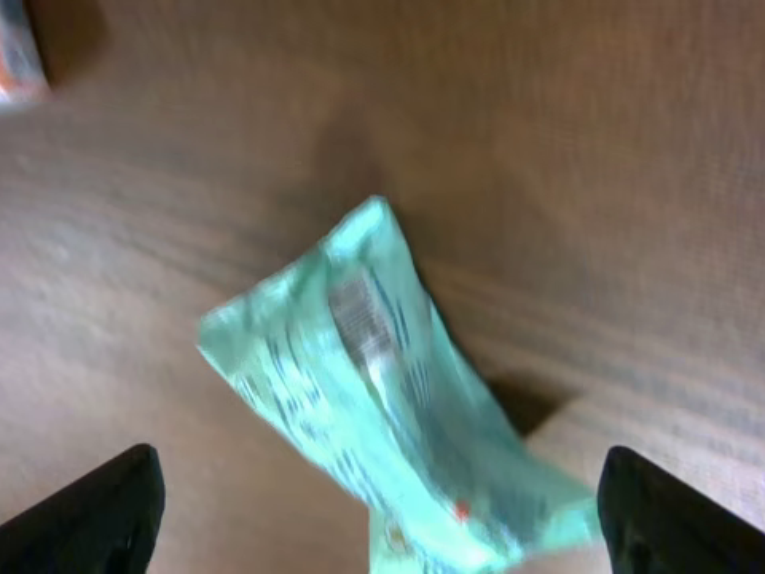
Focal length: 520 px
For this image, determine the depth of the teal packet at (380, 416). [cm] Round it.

12

